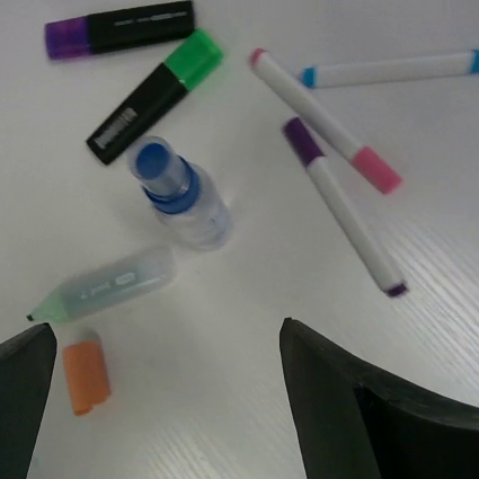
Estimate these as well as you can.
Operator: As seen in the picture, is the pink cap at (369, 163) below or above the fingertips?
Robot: above
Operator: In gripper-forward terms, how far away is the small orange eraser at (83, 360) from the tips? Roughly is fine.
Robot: 6 centimeters
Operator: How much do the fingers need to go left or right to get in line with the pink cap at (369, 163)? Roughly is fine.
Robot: right 11 centimeters
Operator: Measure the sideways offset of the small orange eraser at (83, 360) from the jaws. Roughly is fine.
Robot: left 6 centimeters
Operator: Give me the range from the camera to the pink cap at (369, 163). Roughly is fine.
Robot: 26 centimeters
